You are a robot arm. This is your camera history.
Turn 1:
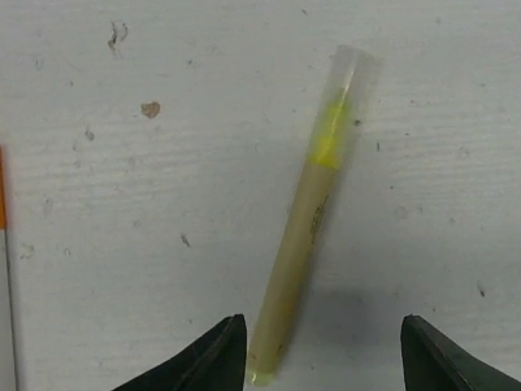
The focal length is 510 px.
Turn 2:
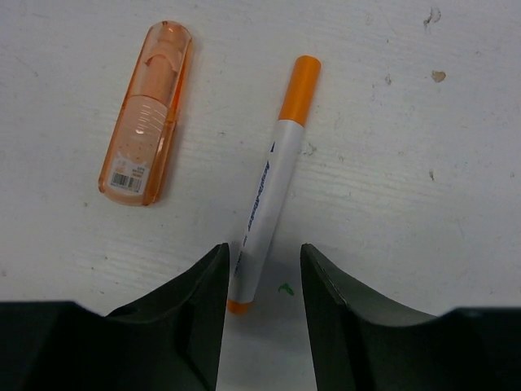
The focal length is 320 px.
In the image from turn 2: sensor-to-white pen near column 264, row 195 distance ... 0.153 metres
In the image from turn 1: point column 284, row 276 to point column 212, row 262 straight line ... 0.027 metres
